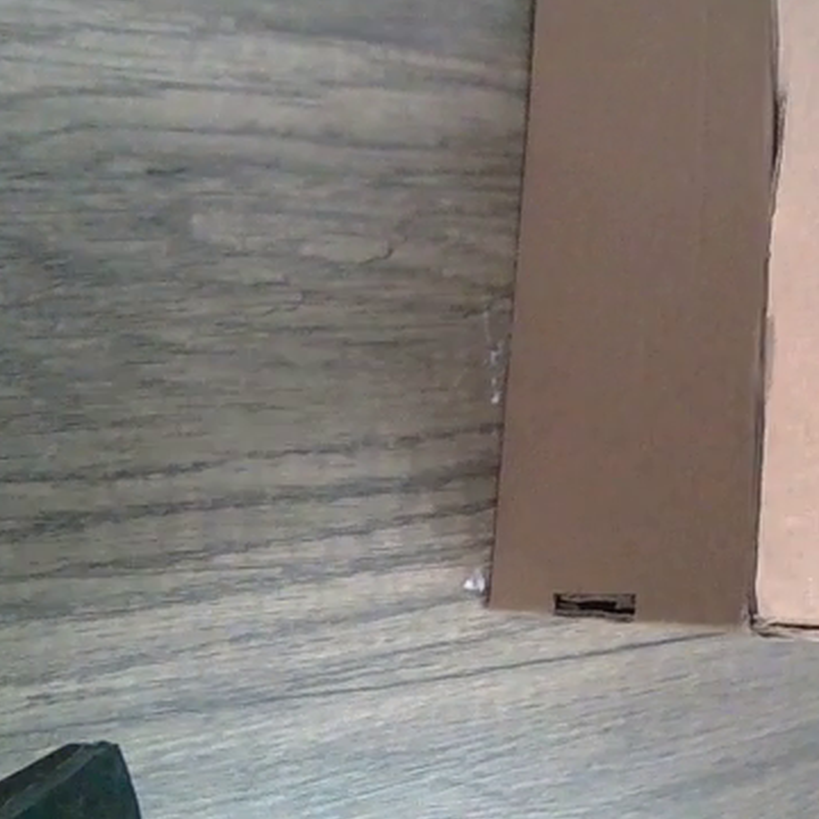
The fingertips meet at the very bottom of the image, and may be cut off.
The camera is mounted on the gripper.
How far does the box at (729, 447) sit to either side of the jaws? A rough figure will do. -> Right by 3 centimeters.
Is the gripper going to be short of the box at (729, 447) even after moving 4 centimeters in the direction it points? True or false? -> True.
